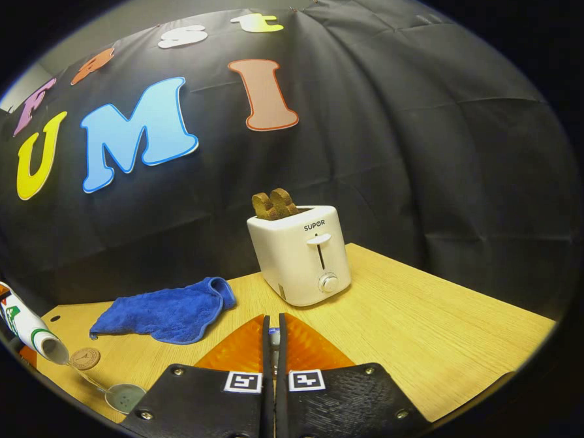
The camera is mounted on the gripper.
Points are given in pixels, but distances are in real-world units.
Point [343, 85] is how far from point [100, 158]? -> 77 centimetres.
Point [293, 156] is how far from point [218, 237]? -> 32 centimetres.
Point [107, 190] is how far from point [301, 116]? -> 60 centimetres.
Let me know the depth of point [218, 237]. -> 50 centimetres.
